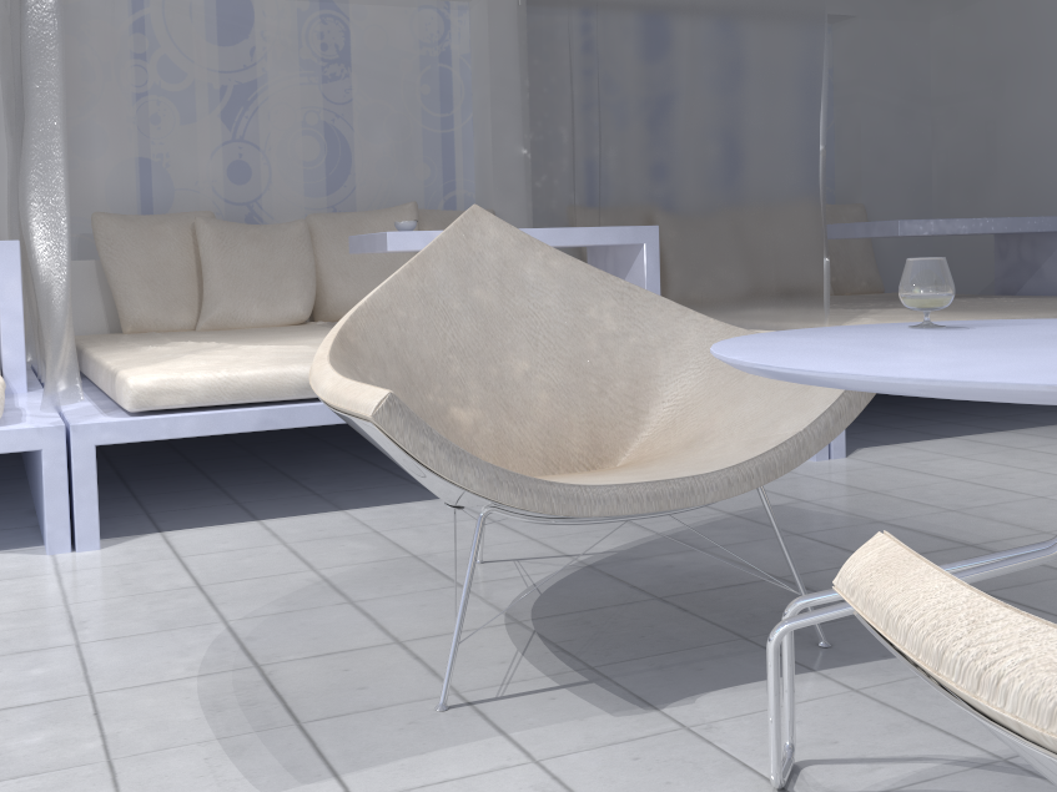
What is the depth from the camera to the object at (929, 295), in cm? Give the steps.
Opposite edges: (926, 257), (926, 327)
Actual span across the line of sight ≈ 9.3 cm
Span in pixels = 327 - 257 = 70 px
Focal length ≈ 1110 px
Distance from the camera = focal length * actual span / span in pixels = 1110 * 9.3 / 70 = 147.5 cm
